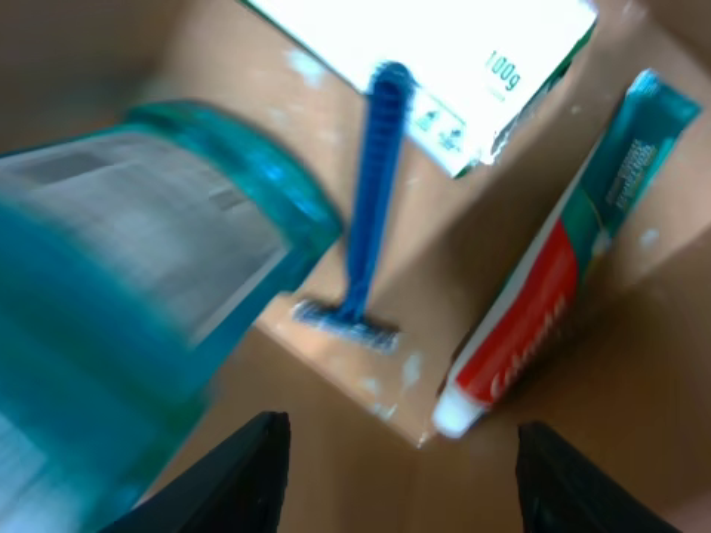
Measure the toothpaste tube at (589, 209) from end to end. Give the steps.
Actual span: about 14.8 cm
Edges: (440, 430), (671, 89)
Span in the image = sqrt((671 - 440)^2 + (430 - 89)^2) = 412 px
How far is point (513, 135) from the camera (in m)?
0.161
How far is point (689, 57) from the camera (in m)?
0.143
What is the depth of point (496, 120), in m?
0.134
